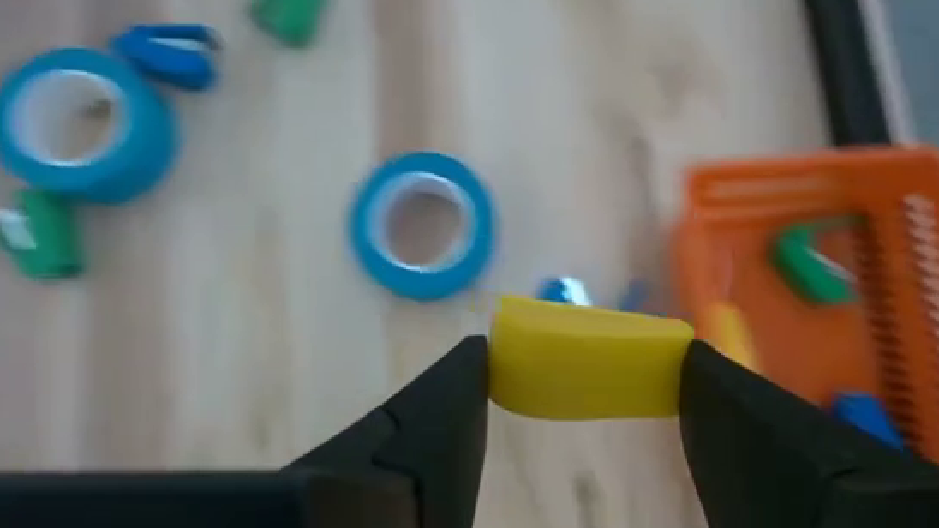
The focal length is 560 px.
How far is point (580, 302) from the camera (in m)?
0.245
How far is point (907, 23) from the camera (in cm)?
125.2
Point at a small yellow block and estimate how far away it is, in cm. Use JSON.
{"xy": [585, 364], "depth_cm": 9.5}
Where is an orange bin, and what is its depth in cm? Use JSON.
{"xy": [900, 343], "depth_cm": 24.5}
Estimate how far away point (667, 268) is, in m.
0.263
